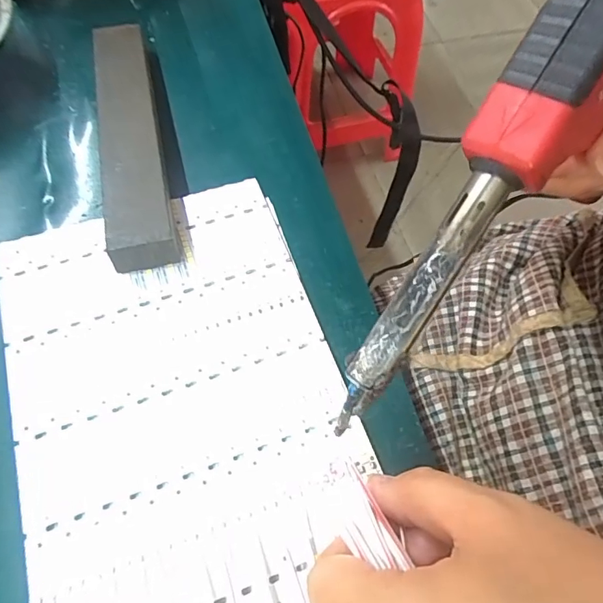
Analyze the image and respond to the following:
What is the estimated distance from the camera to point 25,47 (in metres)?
0.327

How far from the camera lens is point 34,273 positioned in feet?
0.779

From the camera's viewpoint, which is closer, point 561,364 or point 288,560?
point 288,560

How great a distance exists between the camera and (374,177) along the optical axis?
1.233 metres

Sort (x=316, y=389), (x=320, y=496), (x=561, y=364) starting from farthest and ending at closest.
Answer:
(x=561, y=364), (x=316, y=389), (x=320, y=496)

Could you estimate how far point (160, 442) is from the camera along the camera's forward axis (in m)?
0.202

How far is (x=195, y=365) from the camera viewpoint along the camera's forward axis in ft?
0.716

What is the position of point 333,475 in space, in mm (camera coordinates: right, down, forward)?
(14, 73, 197)

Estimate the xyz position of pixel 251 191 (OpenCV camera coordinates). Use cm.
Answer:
(-2.8, -6.3, 26.6)

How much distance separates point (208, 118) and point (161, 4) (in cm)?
12.9

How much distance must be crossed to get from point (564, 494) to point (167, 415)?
0.621ft

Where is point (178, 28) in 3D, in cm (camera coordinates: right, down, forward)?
(-9.1, -20.2, 34.6)

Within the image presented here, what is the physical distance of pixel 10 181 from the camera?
274mm

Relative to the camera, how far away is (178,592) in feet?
0.580

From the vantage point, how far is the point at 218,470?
0.198 metres

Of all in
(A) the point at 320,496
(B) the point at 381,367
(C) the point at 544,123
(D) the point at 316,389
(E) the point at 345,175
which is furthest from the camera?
(E) the point at 345,175

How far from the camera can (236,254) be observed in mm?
246

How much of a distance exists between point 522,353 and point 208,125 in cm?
23.1

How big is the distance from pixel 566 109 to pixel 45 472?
23.2 centimetres

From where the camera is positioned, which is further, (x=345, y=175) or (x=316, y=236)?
(x=345, y=175)

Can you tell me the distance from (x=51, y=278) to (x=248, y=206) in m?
0.108

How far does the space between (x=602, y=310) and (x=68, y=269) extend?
0.273 metres
